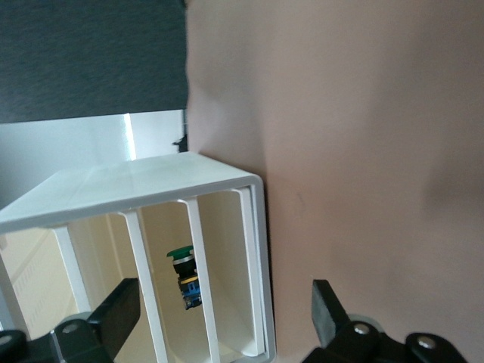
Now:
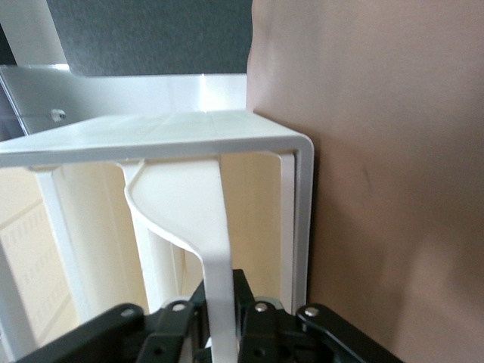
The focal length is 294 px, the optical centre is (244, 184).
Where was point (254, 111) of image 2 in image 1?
[200, 153]
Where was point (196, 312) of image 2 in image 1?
on the gripper
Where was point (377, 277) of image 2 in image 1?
[316, 259]
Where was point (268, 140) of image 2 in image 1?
[230, 181]
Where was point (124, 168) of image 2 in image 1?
[125, 215]
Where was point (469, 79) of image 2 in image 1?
[340, 148]
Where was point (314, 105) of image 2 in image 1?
[257, 152]
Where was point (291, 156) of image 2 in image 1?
[247, 189]
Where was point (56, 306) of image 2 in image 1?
hidden
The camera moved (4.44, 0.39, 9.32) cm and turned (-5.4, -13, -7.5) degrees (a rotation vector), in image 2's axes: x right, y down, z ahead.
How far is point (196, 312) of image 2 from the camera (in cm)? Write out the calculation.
Same point in image 1: it moves with the camera, so can't triangulate
Estimated depth: about 12.1 cm
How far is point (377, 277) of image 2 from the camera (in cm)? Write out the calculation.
Same point in image 1: (316, 259)
Lens distortion: small
Without the rotation = (316, 259) rotated by (5.4, 13, 7.5) degrees = (380, 249)
Disparity in y = 249 - 277 = -28 px
Pixels from centre = 249 - 184 = 65 px
Depth = (focal length * move down - pixels from centre * move ahead) / disparity = (294 * 0.39 - 65 * 9.32) / (-28) = (114.66 - 605.8) / (-28) = -491.14 / (-28) = 17.5 cm
